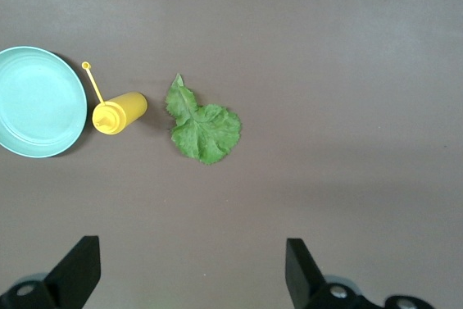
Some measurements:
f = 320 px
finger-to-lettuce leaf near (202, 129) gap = 42cm
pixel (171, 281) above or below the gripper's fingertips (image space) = below
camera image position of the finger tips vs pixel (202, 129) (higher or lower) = lower
